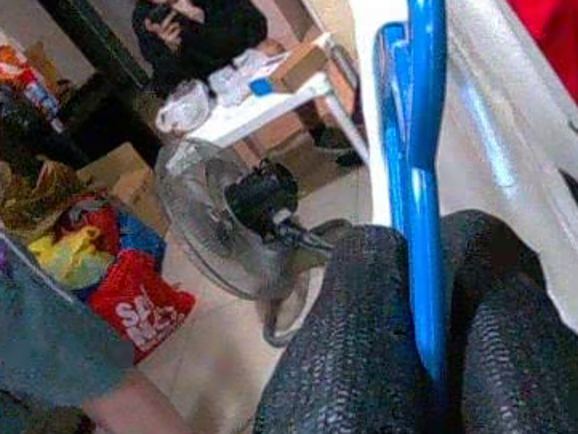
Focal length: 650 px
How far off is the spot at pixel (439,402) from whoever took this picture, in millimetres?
Somewhere near 66 mm.
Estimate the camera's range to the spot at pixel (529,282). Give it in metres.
Roughly 0.075 m from the viewpoint.
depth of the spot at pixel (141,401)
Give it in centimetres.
122.1 cm from the camera.
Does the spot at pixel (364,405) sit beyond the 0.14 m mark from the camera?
no
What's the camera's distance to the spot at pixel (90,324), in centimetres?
About 110.4 cm.
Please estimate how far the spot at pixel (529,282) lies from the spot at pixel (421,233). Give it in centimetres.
roughly 1.5 cm
